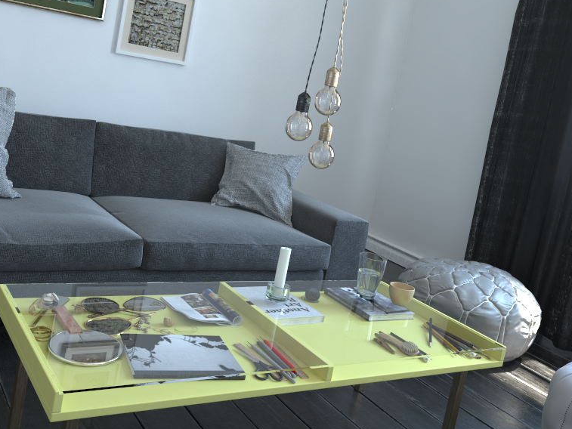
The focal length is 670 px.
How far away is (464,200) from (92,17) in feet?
8.12

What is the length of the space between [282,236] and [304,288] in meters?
9.06

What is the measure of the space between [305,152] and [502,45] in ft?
4.61

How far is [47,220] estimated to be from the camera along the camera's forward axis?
8.53 ft

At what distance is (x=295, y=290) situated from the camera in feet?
39.7

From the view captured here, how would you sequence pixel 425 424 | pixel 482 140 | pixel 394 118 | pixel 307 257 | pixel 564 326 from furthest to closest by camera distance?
pixel 394 118
pixel 482 140
pixel 564 326
pixel 307 257
pixel 425 424

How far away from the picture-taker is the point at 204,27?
12.5ft

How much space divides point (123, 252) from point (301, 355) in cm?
850

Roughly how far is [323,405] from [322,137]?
3.40 ft

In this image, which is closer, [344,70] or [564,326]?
[564,326]

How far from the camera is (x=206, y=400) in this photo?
61.3 inches

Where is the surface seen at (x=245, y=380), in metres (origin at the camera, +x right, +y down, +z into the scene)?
(-0.10, 0.40, 1.67)

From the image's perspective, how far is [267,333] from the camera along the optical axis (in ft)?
36.5

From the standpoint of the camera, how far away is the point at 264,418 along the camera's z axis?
224 centimetres

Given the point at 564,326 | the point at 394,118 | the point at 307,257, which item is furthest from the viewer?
the point at 394,118

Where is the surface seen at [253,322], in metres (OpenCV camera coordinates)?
(-0.54, 1.78, 11.24)

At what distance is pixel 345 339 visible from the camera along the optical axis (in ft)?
35.7

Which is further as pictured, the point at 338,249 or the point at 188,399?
the point at 338,249

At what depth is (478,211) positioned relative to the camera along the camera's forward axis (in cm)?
395

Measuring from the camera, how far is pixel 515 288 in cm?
315

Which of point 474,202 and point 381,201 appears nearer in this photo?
point 474,202

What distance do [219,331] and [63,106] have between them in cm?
806

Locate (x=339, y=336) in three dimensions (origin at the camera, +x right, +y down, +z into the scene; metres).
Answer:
(0.86, 1.94, 10.94)
